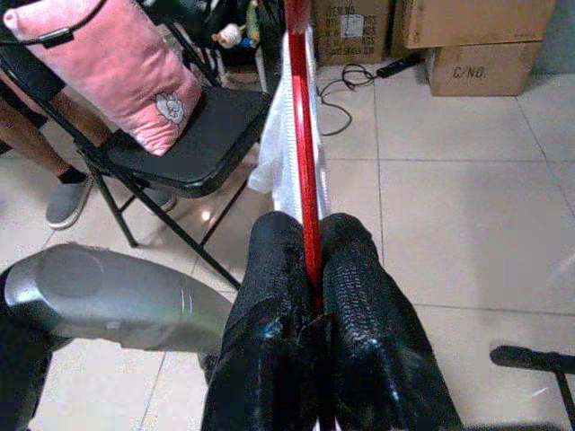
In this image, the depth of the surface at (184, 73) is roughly 90.5 cm.
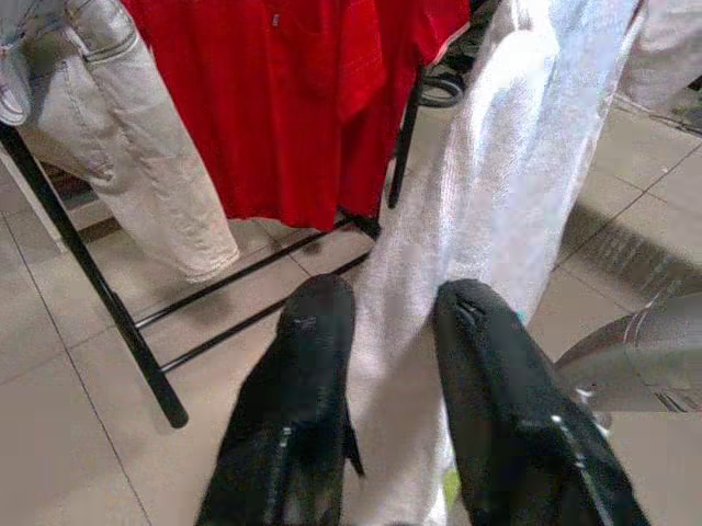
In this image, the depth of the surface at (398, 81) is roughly 82.4 cm.
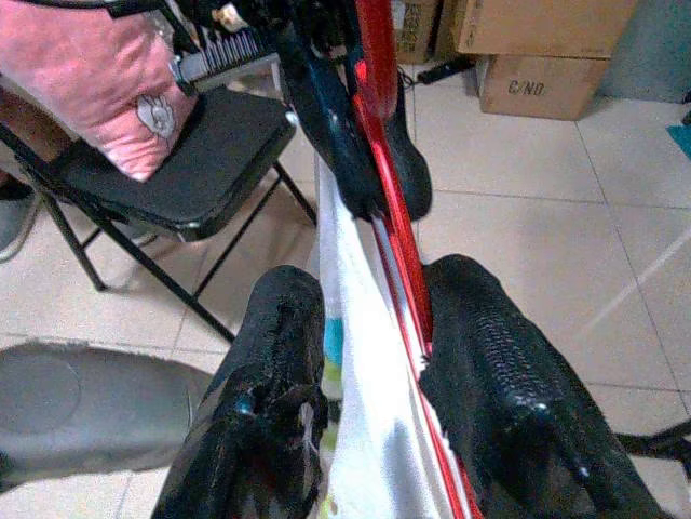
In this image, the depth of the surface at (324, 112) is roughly 13.9 cm.
